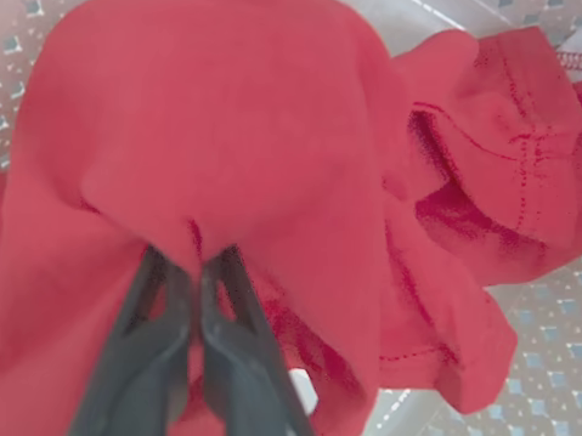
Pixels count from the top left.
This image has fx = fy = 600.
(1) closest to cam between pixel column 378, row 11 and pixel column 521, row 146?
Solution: pixel column 521, row 146
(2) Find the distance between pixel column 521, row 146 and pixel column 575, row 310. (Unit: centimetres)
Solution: 6.1 centimetres
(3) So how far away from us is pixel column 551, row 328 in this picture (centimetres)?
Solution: 22.1 centimetres
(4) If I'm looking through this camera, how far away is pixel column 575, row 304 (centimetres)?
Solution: 21.7 centimetres
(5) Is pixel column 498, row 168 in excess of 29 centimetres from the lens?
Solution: nope
